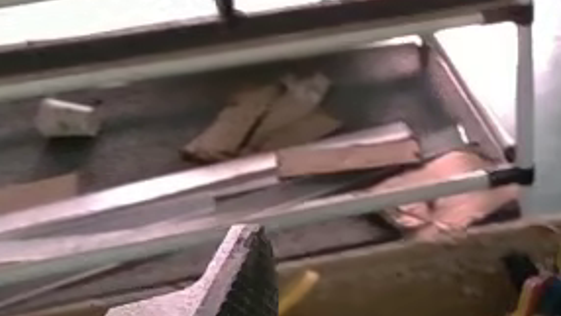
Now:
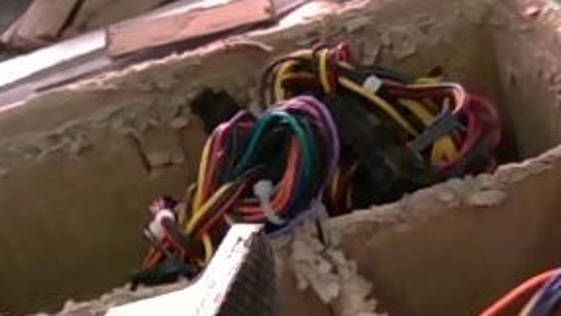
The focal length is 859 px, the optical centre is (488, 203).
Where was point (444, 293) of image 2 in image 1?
out of view
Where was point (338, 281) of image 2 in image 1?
out of view
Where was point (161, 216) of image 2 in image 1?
out of view
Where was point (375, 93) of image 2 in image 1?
out of view
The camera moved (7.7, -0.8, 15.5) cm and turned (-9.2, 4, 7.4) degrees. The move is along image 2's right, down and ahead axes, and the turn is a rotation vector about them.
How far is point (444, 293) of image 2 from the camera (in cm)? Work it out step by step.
Same point in image 1: out of view, so can't triangulate
Estimated depth ≈ 28.5 cm
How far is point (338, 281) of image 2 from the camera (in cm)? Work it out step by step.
Same point in image 1: out of view, so can't triangulate
Estimated depth ≈ 25.1 cm
